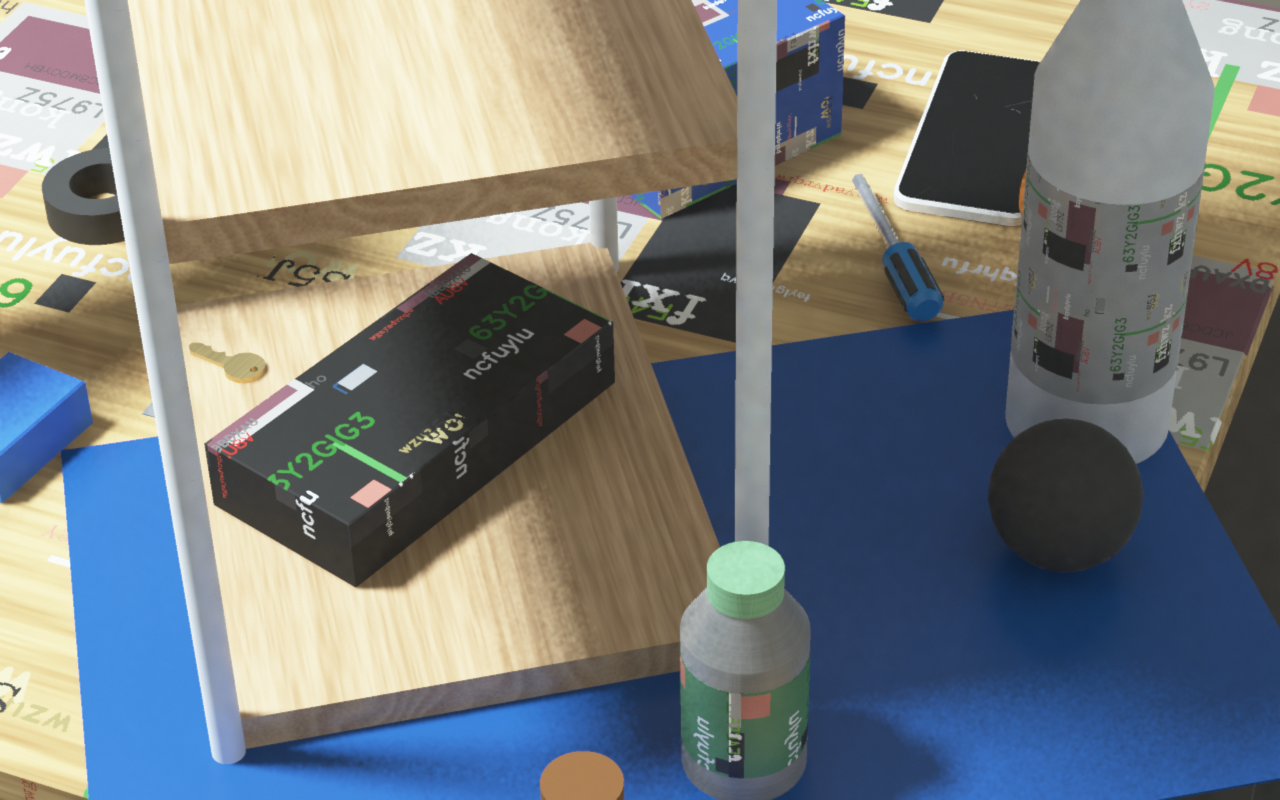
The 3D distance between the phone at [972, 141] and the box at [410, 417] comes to 39 cm.
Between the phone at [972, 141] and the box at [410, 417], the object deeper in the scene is the phone.
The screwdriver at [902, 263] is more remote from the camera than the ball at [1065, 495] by 19 cm.
